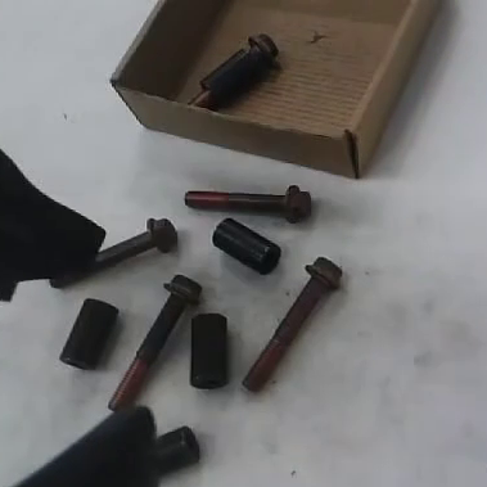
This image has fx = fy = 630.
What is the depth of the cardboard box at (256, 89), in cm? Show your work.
Real size ~ 16.2 cm
Edge pixels: (115, 89), (402, 89)
Size in the image = 402 - 115 = 287 px
Depth = focal length * real size / size in the image = 630 * 16.2 / 287 = 35.6 cm
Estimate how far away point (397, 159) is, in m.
0.35
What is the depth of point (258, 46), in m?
0.38
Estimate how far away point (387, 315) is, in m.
0.31
